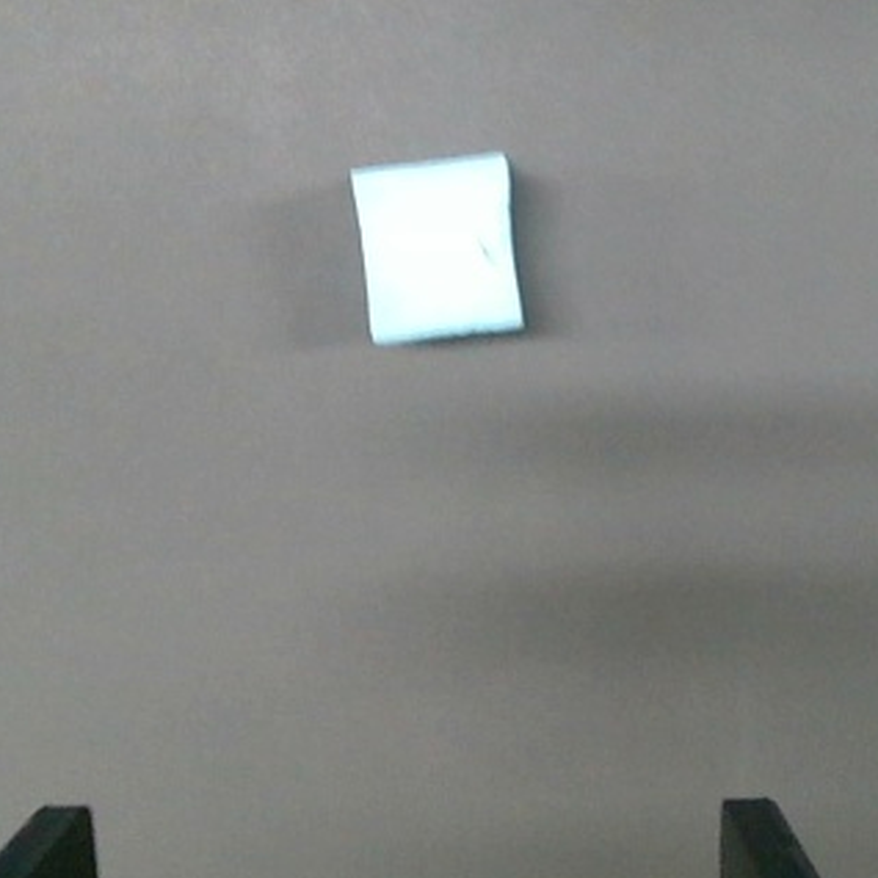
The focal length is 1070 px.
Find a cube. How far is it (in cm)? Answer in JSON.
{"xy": [440, 249], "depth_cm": 40.2}
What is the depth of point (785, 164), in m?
0.44
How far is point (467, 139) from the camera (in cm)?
44.1
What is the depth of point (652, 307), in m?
0.46
